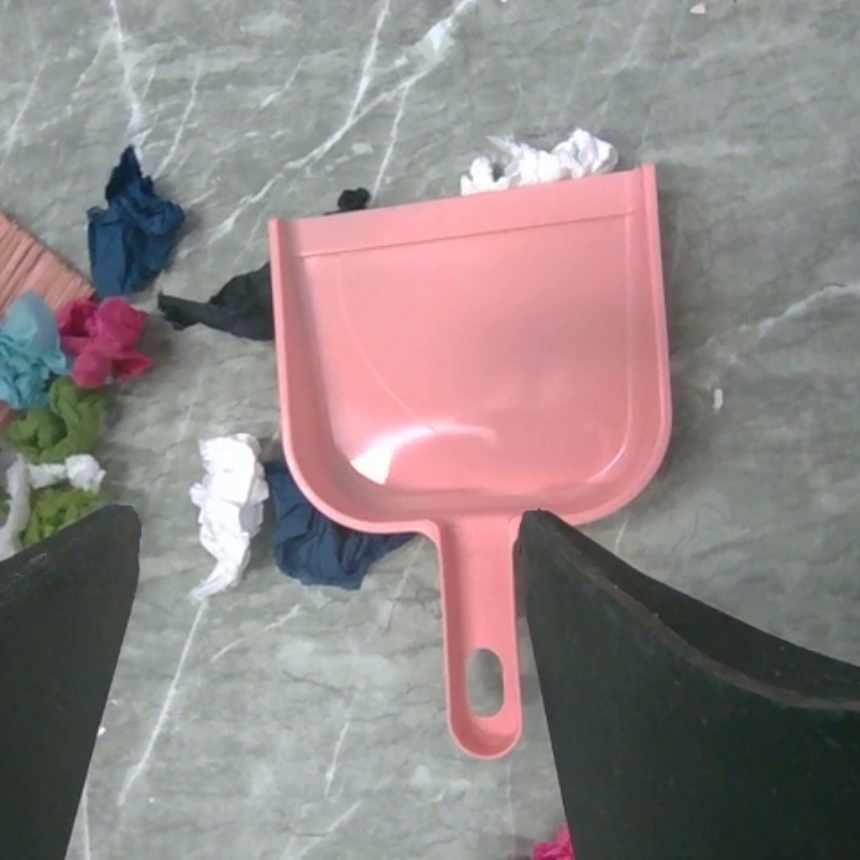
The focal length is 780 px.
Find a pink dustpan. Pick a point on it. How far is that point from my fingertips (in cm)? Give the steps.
Where the fingertips would meet: at (324, 524), depth ≈ 14.9 cm
Pink dustpan: at (475, 318), depth ≈ 30.1 cm
Ahead = object depth − fingertip depth = 30.1 − 14.9 = 15.2 cm
Right of the fingertips ≈ 5.3 cm
Down from the fingertips ≈ -6.1 cm
Straight-line distance = √(ahead² + right² + down²) = √(15.2² + 5.3² + (-6.1)²) = 17.2 cm
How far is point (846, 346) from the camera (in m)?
0.280
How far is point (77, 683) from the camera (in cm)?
11.9
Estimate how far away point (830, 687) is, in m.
0.065
